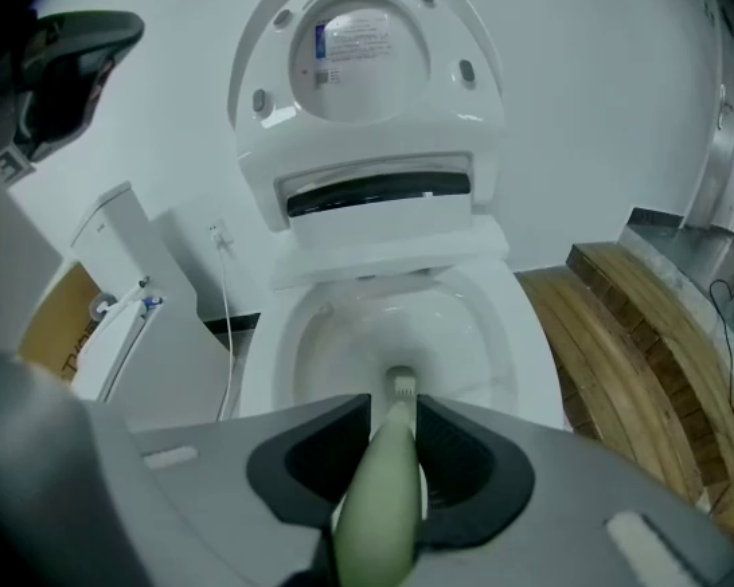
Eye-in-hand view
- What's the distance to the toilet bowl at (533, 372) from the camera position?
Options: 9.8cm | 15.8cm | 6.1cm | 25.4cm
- 15.8cm
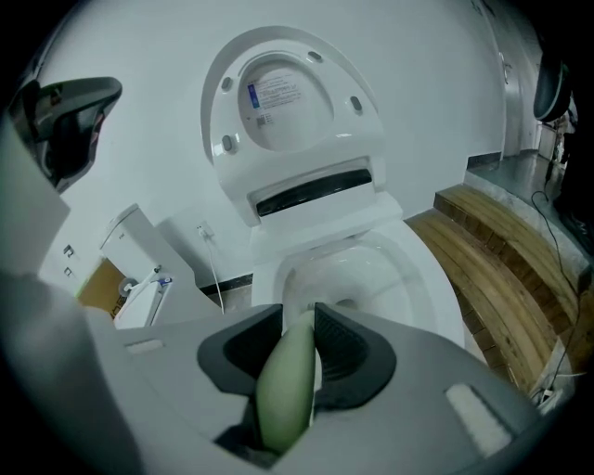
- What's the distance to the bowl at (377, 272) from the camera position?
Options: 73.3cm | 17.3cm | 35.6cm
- 35.6cm
